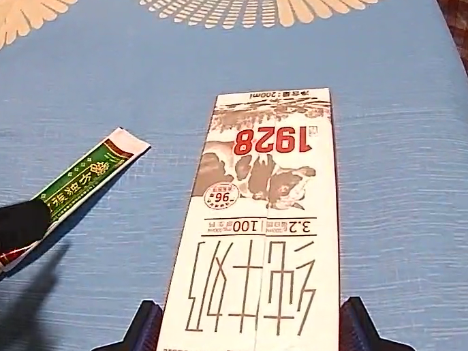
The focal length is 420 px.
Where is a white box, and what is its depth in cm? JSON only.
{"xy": [248, 335], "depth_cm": 10.0}
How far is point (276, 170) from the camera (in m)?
0.135
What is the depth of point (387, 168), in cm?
18.1
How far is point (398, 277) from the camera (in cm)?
15.1
